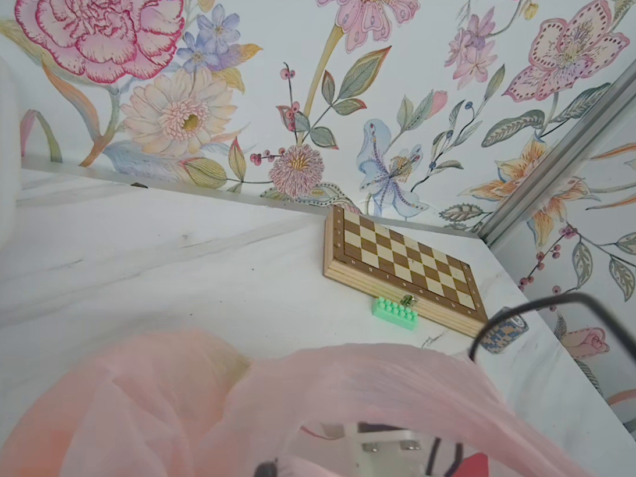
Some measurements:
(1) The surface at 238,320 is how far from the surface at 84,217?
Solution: 7.7 inches
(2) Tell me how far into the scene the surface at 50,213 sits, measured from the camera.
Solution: 15.0 inches
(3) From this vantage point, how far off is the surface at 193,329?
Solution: 14.4 inches
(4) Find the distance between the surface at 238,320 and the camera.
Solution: 15.7 inches
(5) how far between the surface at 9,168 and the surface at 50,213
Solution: 5.1 inches
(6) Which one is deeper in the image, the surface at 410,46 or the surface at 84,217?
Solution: the surface at 410,46
